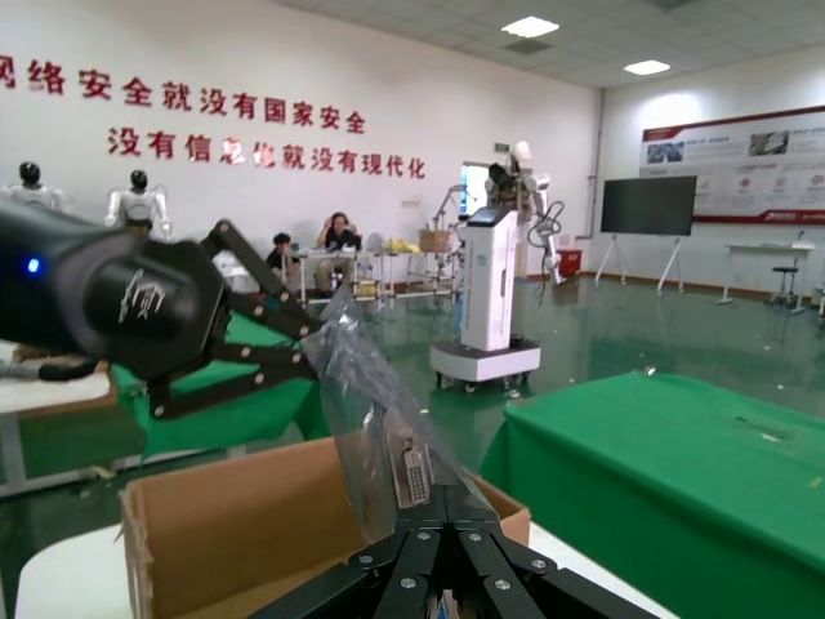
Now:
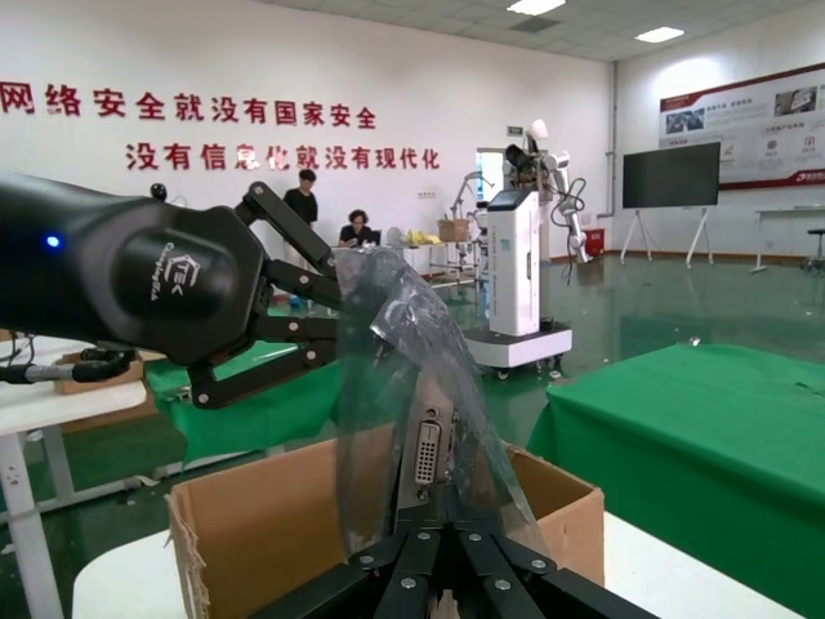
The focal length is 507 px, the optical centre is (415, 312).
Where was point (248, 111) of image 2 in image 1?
[237, 105]
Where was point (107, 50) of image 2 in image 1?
[97, 32]
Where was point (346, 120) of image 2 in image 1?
[335, 123]
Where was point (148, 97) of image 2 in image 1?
[136, 82]
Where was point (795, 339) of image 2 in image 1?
[753, 372]
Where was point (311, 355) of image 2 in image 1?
[259, 378]
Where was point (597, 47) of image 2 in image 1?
[586, 73]
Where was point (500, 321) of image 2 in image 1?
[472, 335]
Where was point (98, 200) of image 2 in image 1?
[77, 228]
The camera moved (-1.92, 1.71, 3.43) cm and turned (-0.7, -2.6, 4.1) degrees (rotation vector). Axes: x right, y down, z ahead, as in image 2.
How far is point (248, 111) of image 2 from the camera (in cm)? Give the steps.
Match in image 1: (237, 105)
Lens distortion: small
Corrected for the turn = (237, 105) rotated by (0.7, 2.6, -4.1) degrees = (247, 113)
Shift in y = 113 - 111 = 2 px, too small to triangulate
Depth ~ 555.9 cm
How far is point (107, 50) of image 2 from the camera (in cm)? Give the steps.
Match in image 1: (97, 32)
Lens distortion: small
Corrected for the turn = (97, 32) rotated by (0.7, 2.6, -4.1) degrees = (107, 54)
Shift in y = 54 - 50 = 4 px, too small to triangulate
Depth ~ 491.4 cm
